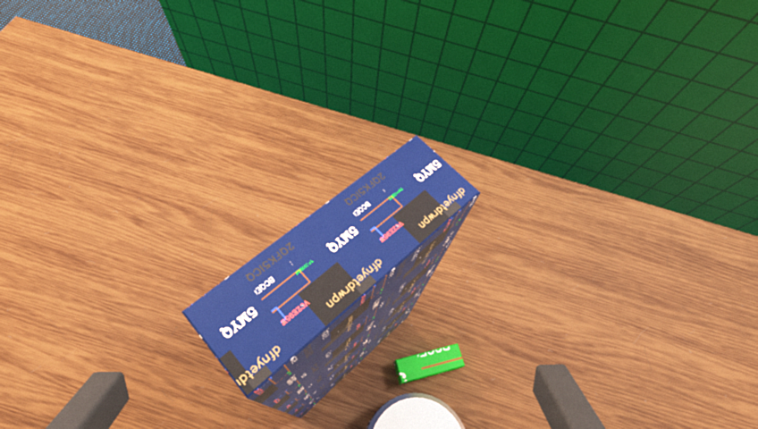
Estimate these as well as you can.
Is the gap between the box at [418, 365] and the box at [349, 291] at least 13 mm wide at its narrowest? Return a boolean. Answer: true
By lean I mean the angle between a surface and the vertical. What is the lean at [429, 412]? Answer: ~90 deg
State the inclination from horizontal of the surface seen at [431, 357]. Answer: ~0 deg
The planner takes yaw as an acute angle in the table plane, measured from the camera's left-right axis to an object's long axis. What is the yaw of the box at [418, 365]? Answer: ~15 deg
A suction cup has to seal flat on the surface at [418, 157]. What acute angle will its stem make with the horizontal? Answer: ~90 deg
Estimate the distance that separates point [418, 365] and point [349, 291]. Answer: ~242 mm
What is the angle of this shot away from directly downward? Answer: ~26 deg
